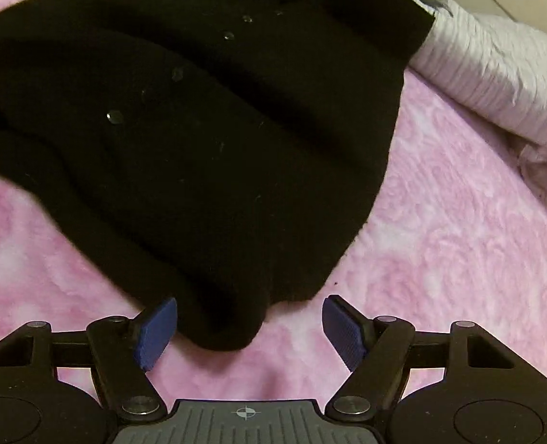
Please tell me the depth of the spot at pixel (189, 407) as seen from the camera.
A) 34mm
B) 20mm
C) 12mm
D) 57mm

D

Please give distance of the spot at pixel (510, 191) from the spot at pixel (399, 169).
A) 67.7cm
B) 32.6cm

B

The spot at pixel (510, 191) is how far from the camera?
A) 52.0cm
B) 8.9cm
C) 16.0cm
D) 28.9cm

A

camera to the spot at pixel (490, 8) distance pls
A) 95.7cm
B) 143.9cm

B

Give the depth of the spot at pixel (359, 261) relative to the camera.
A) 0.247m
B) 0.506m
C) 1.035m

A

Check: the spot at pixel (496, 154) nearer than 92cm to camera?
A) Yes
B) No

A

